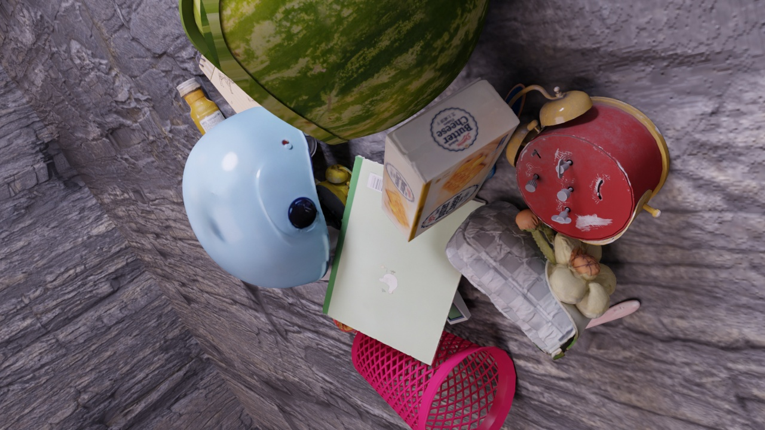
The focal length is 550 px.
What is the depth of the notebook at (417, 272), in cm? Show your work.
Edge pixels: (475, 200), (420, 361)
Physical size across the view ≈ 23.0 cm
Apparent size = √((475 − 420)² + (361 − 200)²) = 170 px
Depth = focal length × physical size ÷ apparent size = 550 × 23.0 ÷ 170 = 74.4 cm
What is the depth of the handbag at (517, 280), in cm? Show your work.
Edge pixels: (466, 218), (581, 333)
Physical size across the view ≈ 17.5 cm
Apparent size = √((581 − 466)² + (333 − 218)²) = 163 px
Depth = focal length × physical size ÷ apparent size = 550 × 17.5 ÷ 163 = 59.0 cm
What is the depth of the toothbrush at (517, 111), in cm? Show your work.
Edge pixels: (514, 85), (494, 175)
Physical size across the view ≈ 9.7 cm
Apparent size = √((514 − 494)² + (175 − 85)²) = 92 px
Depth = focal length × physical size ÷ apparent size = 550 × 9.7 ÷ 92 = 58.0 cm
